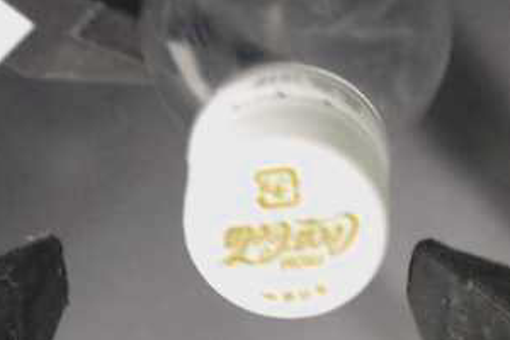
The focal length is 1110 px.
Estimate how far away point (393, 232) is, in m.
0.383
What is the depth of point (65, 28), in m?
0.249
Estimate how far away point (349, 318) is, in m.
0.403
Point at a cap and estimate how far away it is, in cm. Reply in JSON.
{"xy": [286, 216], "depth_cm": 16.1}
